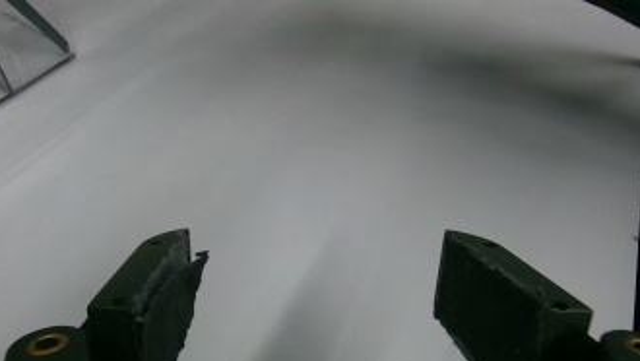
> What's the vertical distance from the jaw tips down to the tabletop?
Approximately 5.5 cm.
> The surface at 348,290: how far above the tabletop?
Approximately 0.0 cm.
